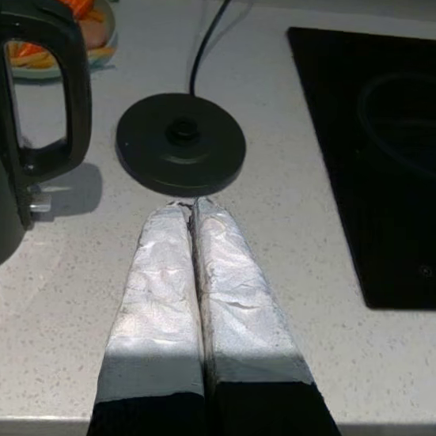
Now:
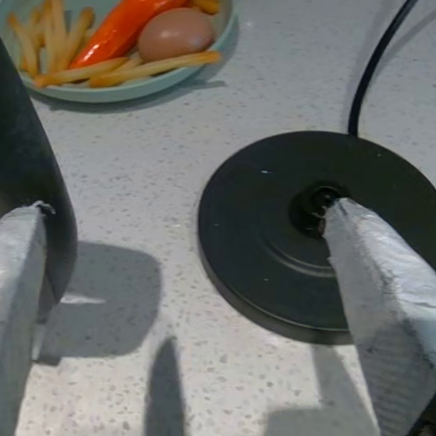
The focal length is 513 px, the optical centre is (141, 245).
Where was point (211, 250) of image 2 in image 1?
[126, 156]
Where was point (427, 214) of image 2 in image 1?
[232, 132]
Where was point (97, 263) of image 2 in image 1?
hidden
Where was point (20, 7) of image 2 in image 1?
out of view
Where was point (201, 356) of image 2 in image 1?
[130, 209]
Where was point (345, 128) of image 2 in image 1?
[188, 91]
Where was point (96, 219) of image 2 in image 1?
hidden
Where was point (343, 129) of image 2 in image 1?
[187, 92]
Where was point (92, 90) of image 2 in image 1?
[38, 70]
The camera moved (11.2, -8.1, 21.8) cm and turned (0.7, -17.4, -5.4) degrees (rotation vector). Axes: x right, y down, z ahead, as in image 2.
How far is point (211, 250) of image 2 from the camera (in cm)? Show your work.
In image 1: (126, 156)
Lens distortion: small
Without the rotation = (126, 156) rotated by (-0.7, 17.4, 5.4) degrees = (294, 166)
Parallax in y = 166 − 250 = -84 px
Pixels from centre = 166 − 245 = -79 px
Depth = (focal length × move down − pixels from centre × move ahead) ÷ parallax = (513 × (-8.1) − (-79) × 21.8) ÷ (-84) = (-4155.3 − (-1722.2)) ÷ (-84) = -2433.1 ÷ (-84) = 29.0 cm
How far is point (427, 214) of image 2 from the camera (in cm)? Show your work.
In image 1: (232, 132)
Lens distortion: small
Without the rotation = (232, 132) rotated by (-0.7, 17.4, 5.4) degrees = (419, 144)
Parallax in y = 144 − 214 = -70 px
Pixels from centre = 144 − 245 = -101 px
Depth = (focal length × move down − pixels from centre × move ahead) ÷ parallax = (513 × (-8.1) − (-101) × 21.8) ÷ (-70) = (-4155.3 − (-2201.8)) ÷ (-70) = -1953.5 ÷ (-70) = 27.9 cm
